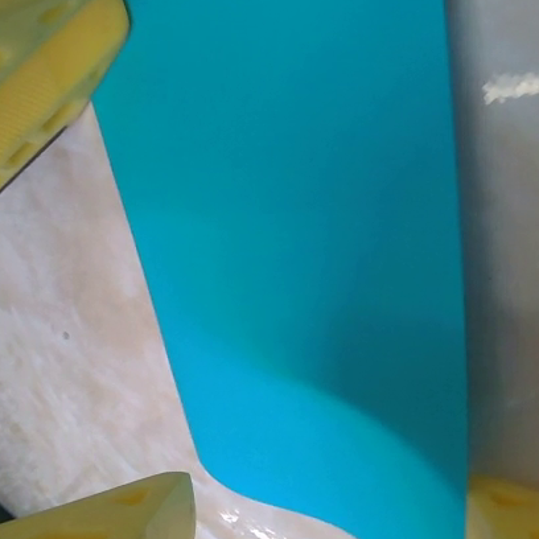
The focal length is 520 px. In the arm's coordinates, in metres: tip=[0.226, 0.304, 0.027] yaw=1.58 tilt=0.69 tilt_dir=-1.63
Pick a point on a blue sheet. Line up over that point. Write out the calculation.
Blue sheet: at (276, 115)
Where the gripper would land: (372, 448)
Gap right in the picture: about -0.022 m
Gap up in the picture: about 0.063 m
Picture right, in the arm's axes = (cos(yaw), sin(yaw)) = (cos(1.58), sin(1.58)) = (-0.009, 1.000)
Picture up, in the arm's axes = (-sin(yaw), cos(yaw)) = (-1.000, -0.009)
Move = gap right * picture right + gap up * picture up = -0.022 * (-0.009, 1.000) + 0.063 * (-1.000, -0.009) = (-0.063, -0.023) m
Goal = tip + move = (0.226, 0.304) + (-0.063, -0.023) = (0.163, 0.281) m
Distance to move = sqrt((-0.063)^2 + (-0.023)^2) = 0.067 m
Lined up before moving (within 0.02 m)? 0.067 >= 0.02, so no
